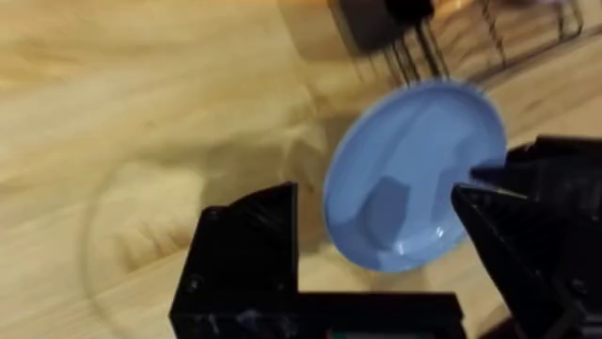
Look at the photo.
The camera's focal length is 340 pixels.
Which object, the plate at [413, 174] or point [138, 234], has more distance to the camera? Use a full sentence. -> Out of the plate at [413, 174] and point [138, 234], the one further from the camera is point [138, 234].
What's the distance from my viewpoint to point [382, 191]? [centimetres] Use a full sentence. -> In camera coordinates, point [382, 191] has a depth of 30.1 centimetres.
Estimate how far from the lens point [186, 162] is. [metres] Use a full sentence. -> In this image, the depth of point [186, 162] is roughly 0.411 metres.
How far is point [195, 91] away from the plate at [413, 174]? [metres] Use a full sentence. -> The estimated distance from the plate at [413, 174] to point [195, 91] is 0.274 metres.
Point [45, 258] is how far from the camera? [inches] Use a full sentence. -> Point [45, 258] sits 14.4 inches from the camera.
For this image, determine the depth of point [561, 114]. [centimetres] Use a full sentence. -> From the viewpoint of this photo, point [561, 114] is 58.5 centimetres away.
